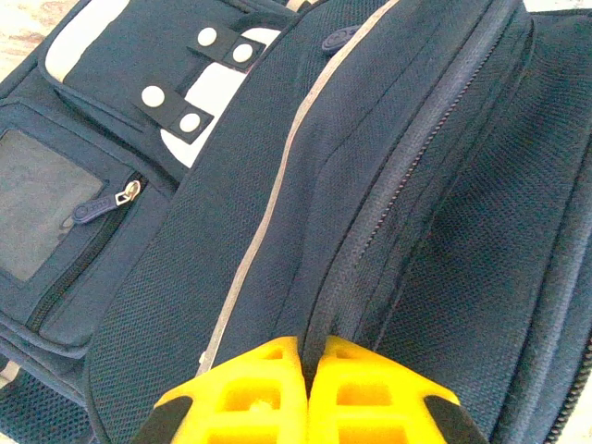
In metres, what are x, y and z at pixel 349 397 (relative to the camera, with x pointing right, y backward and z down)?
(0.009, -0.069, 0.034)

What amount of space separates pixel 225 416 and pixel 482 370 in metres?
0.067

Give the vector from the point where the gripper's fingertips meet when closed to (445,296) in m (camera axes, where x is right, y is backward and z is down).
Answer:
(0.040, -0.009, -0.014)

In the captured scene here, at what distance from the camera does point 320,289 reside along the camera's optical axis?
3.02 inches

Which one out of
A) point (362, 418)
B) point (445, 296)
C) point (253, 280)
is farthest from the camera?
point (253, 280)

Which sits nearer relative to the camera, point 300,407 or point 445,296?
point 300,407

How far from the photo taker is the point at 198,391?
65 mm

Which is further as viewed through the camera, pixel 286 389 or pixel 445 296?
pixel 445 296

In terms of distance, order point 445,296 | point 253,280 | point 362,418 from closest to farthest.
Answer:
point 362,418, point 445,296, point 253,280

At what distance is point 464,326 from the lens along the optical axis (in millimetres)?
96

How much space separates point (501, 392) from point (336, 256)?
5.5 cm

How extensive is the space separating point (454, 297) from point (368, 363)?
41 millimetres

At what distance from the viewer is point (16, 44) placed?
0.337 metres

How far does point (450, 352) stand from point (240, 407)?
57mm

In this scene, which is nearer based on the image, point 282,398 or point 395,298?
point 282,398

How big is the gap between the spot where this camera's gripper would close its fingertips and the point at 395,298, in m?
0.033

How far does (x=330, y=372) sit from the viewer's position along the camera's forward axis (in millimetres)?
71

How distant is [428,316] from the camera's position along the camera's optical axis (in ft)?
0.335

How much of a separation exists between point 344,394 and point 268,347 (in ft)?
0.069

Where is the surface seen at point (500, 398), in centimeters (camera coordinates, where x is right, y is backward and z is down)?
(4.9, -8.7, 4.3)

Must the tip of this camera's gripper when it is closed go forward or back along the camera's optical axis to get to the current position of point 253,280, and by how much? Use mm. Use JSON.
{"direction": "forward", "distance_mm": 32}

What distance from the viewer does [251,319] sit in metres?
0.121

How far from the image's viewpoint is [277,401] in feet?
0.221

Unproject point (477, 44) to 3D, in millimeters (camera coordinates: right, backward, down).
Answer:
(40, -81, -40)

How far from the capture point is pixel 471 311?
0.319 feet
